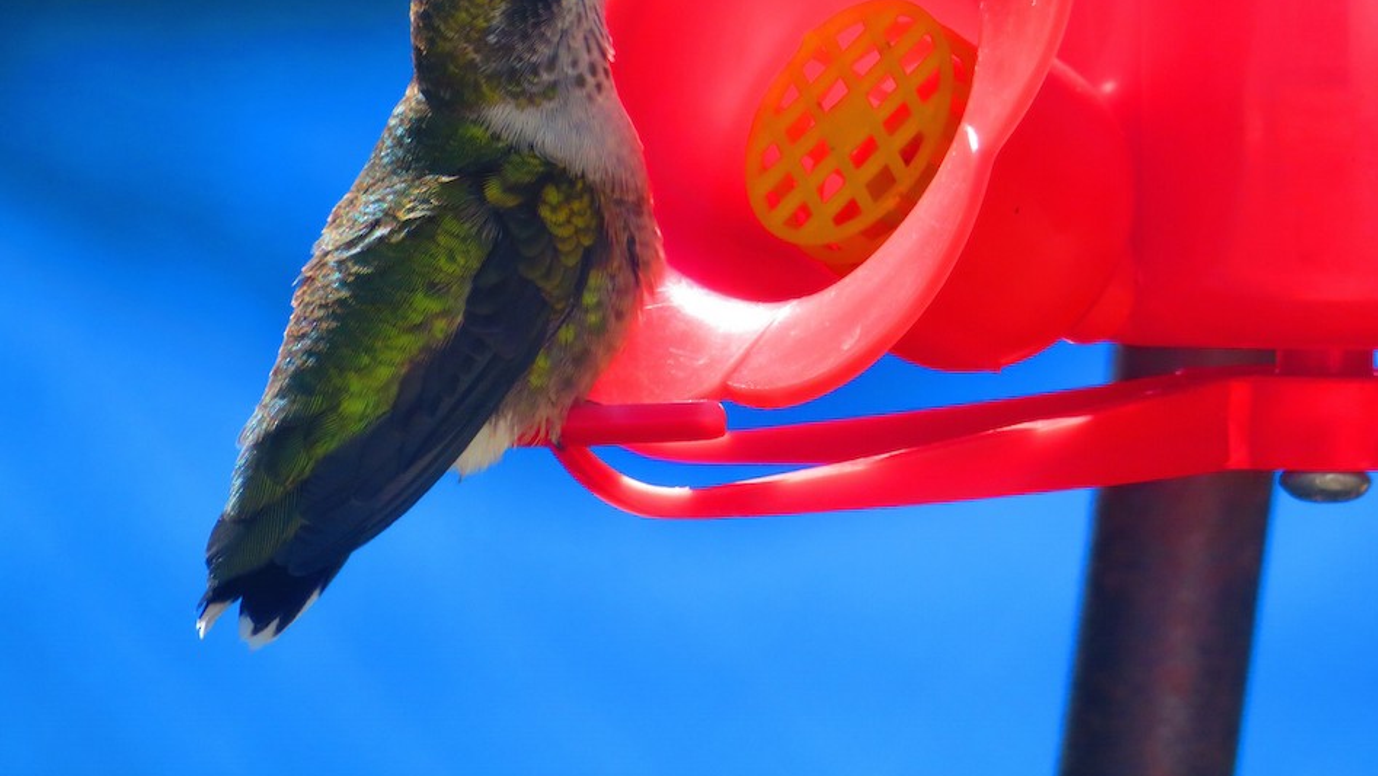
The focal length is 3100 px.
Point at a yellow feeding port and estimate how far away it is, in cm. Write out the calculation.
Position in the image: (857, 128)
Edge pixels: (787, 239), (924, 12)
Apparent size = sqrt((924 - 787)^2 + (239 - 12)^2) = 265 px
Actual size: about 2.3 cm
Distance = focal length * actual size / apparent size = 3100 * 2.3 / 265 = 26.9 cm
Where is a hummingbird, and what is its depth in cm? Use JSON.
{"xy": [454, 262], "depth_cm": 29.4}
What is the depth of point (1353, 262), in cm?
24.6
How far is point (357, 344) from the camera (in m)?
0.29
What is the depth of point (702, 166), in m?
0.28
